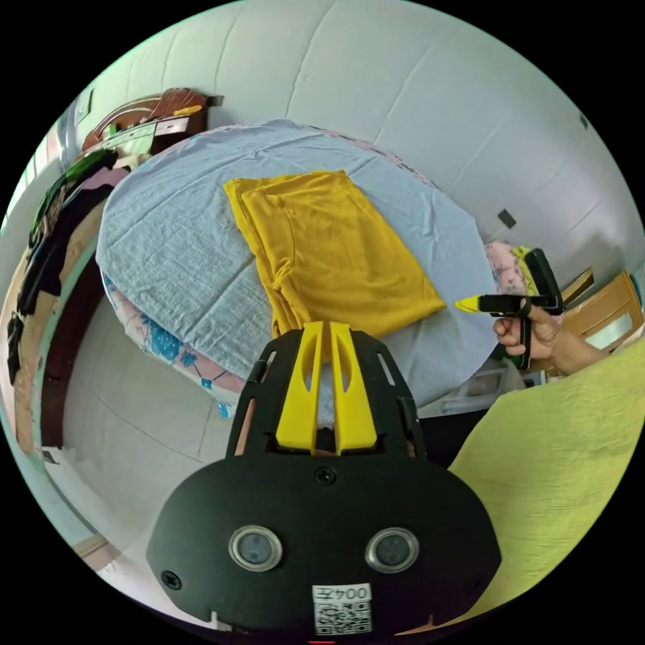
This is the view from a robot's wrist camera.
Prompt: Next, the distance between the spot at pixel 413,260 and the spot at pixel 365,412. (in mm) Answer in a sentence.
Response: From the spot at pixel 413,260 to the spot at pixel 365,412 it is 367 millimetres.

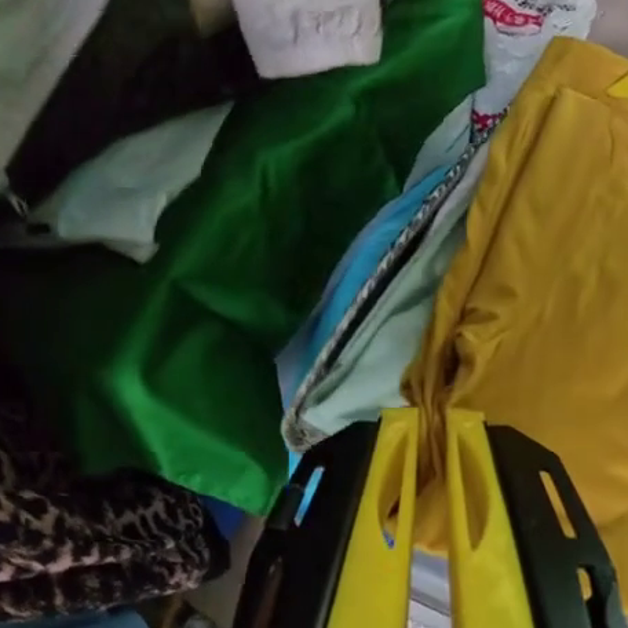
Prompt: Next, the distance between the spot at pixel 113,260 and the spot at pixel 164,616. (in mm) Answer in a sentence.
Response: From the spot at pixel 113,260 to the spot at pixel 164,616 it is 1168 millimetres.

